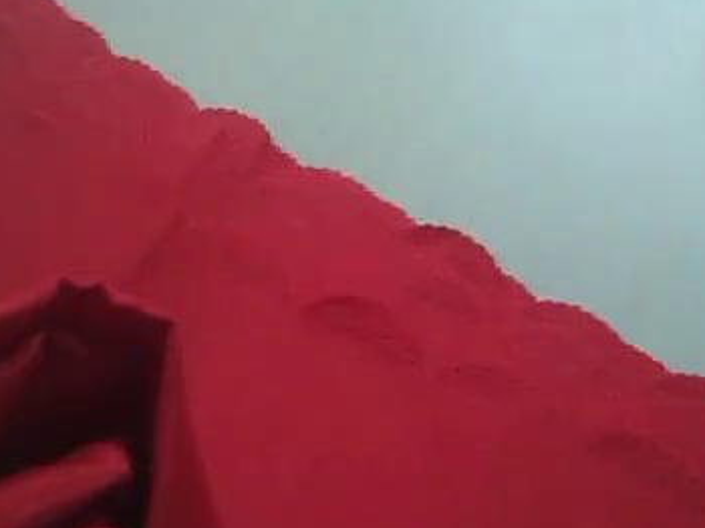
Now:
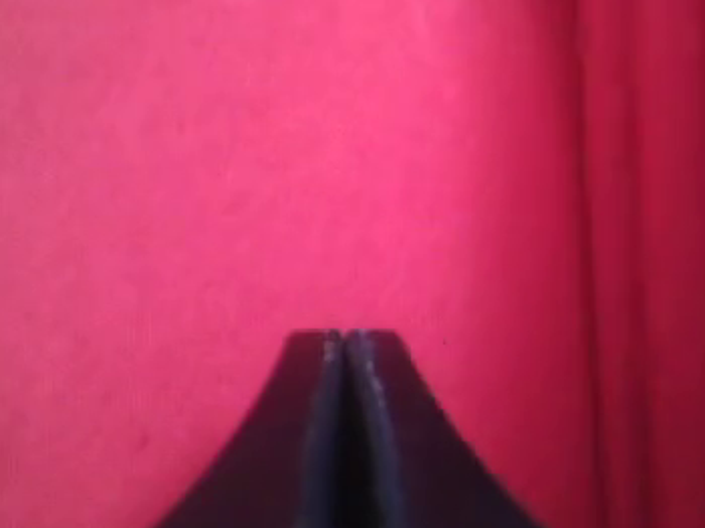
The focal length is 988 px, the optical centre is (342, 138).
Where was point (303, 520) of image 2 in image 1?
on the gripper
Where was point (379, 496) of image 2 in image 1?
on the gripper
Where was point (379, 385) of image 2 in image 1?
on the gripper
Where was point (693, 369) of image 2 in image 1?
out of view
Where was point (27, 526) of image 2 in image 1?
out of view
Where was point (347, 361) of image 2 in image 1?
on the gripper
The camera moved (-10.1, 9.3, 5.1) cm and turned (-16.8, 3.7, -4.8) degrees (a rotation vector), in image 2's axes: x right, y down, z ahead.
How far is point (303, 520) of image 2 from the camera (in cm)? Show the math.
Match in image 1: it moves with the camera, so can't triangulate
Depth ≈ 7.6 cm
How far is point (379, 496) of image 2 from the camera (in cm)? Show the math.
Match in image 1: it moves with the camera, so can't triangulate
Depth ≈ 8.1 cm
